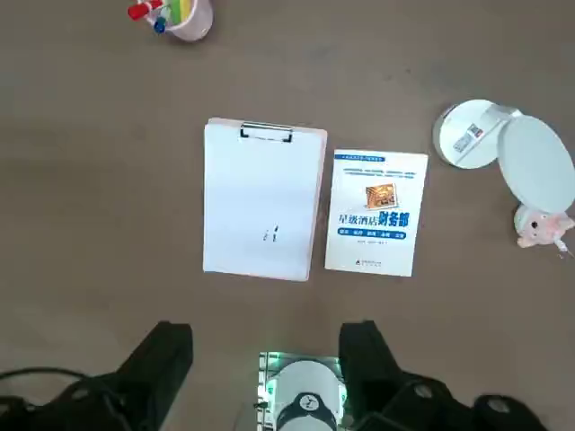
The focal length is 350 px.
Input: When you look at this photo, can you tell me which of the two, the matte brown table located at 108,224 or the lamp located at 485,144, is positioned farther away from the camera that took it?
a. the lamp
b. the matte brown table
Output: b
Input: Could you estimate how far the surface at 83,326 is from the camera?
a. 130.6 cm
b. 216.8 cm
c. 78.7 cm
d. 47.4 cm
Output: c
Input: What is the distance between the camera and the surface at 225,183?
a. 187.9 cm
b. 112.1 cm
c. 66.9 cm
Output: c
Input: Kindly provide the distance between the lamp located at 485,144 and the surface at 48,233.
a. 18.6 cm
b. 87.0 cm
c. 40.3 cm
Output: b
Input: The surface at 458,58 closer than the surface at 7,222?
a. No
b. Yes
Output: b
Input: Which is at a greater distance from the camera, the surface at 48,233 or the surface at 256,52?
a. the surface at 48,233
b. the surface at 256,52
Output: a
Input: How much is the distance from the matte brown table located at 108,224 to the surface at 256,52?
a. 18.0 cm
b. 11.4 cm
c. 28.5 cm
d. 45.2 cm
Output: d
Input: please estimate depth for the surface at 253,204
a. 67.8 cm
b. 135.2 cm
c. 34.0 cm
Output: a
